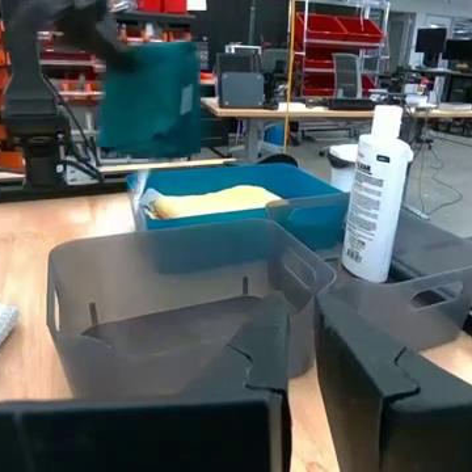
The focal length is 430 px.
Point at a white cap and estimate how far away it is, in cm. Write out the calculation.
Pixel: (387, 112)
Edge pixels: (385, 136), (389, 105)
Size in the image = √((389 - 385)² + (136 - 105)²) = 31 px
Real size ≈ 3.0 cm
Depth = focal length × real size / size in the image = 430 × 3.0 / 31 = 41.6 cm
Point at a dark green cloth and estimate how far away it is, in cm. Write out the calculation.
Pixel: (151, 100)
Edge pixels: (149, 43), (149, 156)
Size in the image = 156 - 43 = 113 px
Real size ≈ 12.4 cm
Depth = focal length × real size / size in the image = 430 × 12.4 / 113 = 47.2 cm
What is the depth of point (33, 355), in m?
0.34
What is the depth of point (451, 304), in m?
0.35
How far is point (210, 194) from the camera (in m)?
0.60
